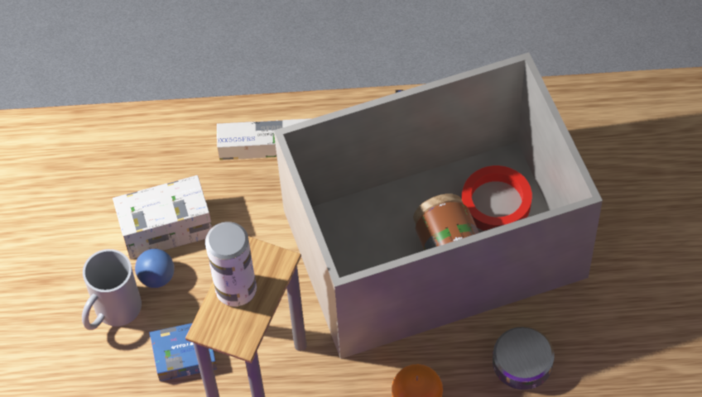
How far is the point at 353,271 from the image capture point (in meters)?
2.55

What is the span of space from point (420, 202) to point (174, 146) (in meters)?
0.39

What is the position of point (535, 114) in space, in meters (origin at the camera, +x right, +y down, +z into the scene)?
(0.264, -0.120, 2.509)

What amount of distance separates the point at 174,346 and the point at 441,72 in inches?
56.34

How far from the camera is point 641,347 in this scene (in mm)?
2479

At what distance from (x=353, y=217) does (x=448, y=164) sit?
6.70 inches

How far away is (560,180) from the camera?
248.4 centimetres

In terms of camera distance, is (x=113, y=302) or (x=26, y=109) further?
(x=26, y=109)

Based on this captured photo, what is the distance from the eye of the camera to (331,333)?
8.193 ft

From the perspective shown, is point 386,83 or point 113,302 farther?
point 386,83

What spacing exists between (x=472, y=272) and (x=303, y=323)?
24.5cm

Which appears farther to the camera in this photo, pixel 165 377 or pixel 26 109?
pixel 26 109

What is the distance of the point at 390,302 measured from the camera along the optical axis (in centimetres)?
238.8

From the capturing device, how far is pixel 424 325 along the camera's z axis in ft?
8.15

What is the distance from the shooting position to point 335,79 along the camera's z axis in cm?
374.4

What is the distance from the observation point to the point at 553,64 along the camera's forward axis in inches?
147.49

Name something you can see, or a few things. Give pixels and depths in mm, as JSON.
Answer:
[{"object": "can", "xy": [231, 264], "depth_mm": 2150}, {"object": "mug", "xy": [110, 289], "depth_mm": 2432}]

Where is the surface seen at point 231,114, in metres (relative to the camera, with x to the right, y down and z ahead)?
(-0.185, -0.130, 2.703)
